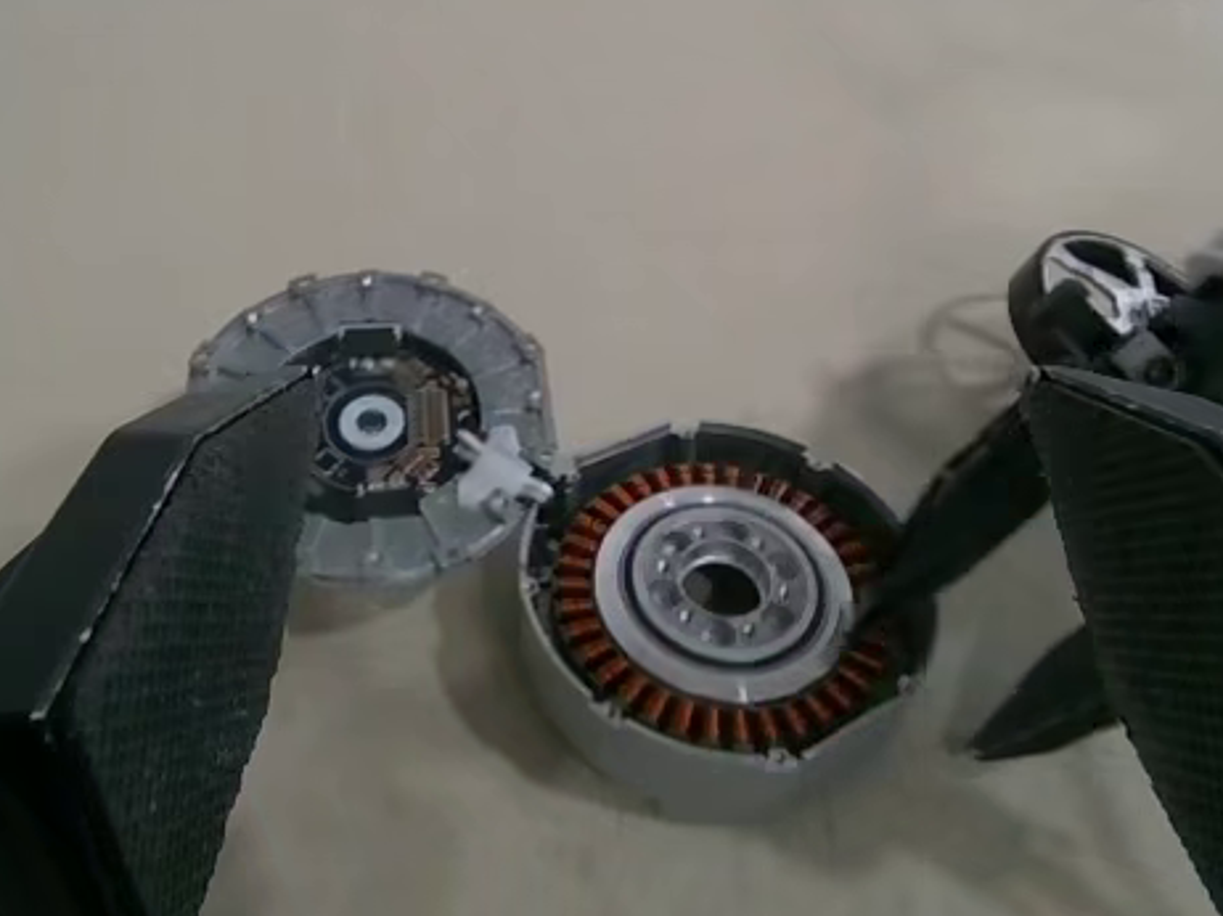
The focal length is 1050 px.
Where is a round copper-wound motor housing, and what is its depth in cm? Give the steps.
Position in the image: (721, 602)
Endpoints: (614, 773), (818, 463)
Apparent size = √((818 − 614)² + (773 − 463)²) = 371 px
Actual size ≈ 7.8 cm
Depth = focal length × actual size / apparent size = 1050 × 7.8 / 371 = 22.1 cm
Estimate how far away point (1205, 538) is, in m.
0.074
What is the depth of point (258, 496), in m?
0.086
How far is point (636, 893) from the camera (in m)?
0.193
